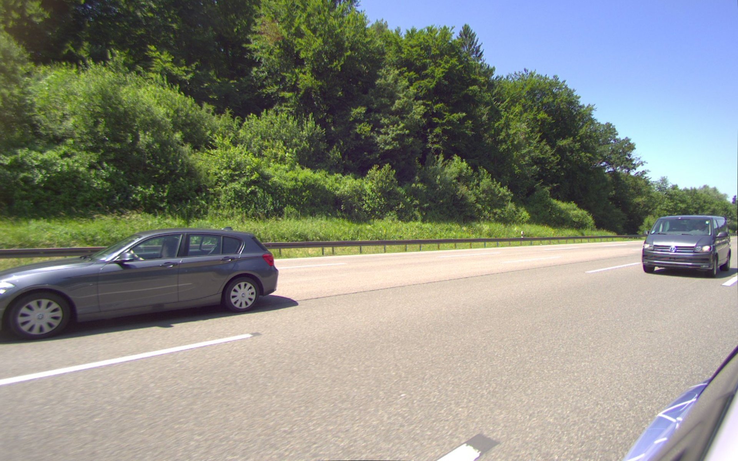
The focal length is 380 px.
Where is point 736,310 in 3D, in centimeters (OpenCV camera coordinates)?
(675, 147, 692)

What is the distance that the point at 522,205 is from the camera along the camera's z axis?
148 feet

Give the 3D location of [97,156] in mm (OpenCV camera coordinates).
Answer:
(-13381, -3381, 19107)

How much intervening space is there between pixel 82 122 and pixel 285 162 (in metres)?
12.9

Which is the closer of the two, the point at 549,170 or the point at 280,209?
the point at 280,209

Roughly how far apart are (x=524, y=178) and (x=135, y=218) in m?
53.2

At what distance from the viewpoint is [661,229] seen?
14.2m

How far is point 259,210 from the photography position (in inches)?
958

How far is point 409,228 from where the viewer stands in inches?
1232

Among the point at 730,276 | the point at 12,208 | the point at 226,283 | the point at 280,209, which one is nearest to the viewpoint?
the point at 226,283

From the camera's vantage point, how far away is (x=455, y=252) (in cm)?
2299

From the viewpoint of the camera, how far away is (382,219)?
3131 cm

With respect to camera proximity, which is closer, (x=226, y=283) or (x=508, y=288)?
(x=226, y=283)

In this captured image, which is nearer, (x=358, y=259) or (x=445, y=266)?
(x=445, y=266)

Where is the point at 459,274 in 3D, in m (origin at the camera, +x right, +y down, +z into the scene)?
(2.94, 1.44, 11.69)

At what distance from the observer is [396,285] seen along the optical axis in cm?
958

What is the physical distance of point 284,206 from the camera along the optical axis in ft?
85.4

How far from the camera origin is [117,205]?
19.3 metres

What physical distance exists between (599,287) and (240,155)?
22848 mm

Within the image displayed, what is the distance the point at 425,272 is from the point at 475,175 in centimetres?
3511

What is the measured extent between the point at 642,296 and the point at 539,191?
46.2 metres

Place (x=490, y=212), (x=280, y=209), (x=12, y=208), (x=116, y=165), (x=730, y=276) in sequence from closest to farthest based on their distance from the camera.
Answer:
(x=730, y=276)
(x=12, y=208)
(x=116, y=165)
(x=280, y=209)
(x=490, y=212)

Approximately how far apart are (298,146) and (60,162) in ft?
52.5
